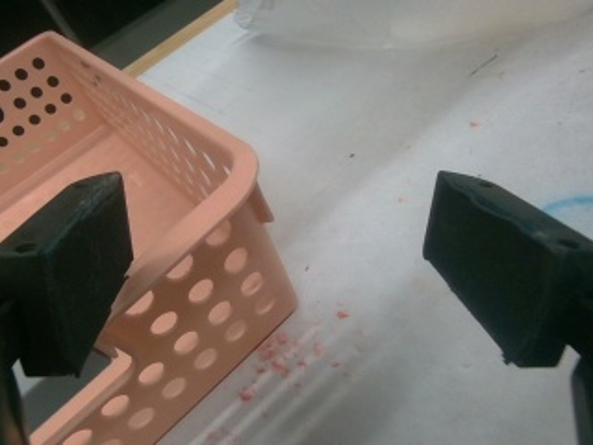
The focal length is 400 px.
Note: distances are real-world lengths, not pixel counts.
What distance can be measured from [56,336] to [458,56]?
26.8 cm

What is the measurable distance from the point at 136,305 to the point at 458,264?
85 millimetres

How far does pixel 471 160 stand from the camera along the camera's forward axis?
7.96 inches

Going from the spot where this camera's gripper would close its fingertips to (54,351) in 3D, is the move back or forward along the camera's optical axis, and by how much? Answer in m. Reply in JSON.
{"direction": "back", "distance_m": 0.038}

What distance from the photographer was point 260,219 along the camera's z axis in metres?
0.129

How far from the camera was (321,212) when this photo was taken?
0.207m

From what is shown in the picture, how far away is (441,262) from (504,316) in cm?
2.3

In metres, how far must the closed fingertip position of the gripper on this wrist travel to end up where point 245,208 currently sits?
0.016

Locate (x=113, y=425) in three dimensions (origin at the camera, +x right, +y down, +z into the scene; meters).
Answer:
(-0.060, 0.067, 0.127)

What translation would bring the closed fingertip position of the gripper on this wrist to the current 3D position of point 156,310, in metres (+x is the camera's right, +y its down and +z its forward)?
(-0.036, 0.031, 0.009)

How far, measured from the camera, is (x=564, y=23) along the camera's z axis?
25.0cm

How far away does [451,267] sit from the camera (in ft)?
0.331

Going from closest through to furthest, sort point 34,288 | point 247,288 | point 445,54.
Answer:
1. point 34,288
2. point 247,288
3. point 445,54

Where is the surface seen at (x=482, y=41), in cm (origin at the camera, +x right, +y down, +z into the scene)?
(11.5, -11.3, 26.1)

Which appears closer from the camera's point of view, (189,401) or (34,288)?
(34,288)

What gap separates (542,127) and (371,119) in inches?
3.33

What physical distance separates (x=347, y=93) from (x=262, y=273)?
167 mm

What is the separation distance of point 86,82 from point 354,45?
0.196 m

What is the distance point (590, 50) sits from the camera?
0.228m

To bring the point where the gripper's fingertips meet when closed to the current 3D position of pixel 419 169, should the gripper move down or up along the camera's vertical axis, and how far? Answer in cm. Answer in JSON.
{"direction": "up", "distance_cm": 2.2}

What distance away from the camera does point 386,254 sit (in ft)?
0.593

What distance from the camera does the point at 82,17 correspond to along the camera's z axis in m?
1.368

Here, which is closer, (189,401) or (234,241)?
(234,241)

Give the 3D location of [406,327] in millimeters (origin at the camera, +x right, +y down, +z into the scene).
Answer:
(42, 40, 158)

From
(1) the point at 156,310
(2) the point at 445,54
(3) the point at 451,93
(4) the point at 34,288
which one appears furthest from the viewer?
(2) the point at 445,54

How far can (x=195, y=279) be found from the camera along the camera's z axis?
121mm

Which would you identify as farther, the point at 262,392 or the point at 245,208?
the point at 262,392
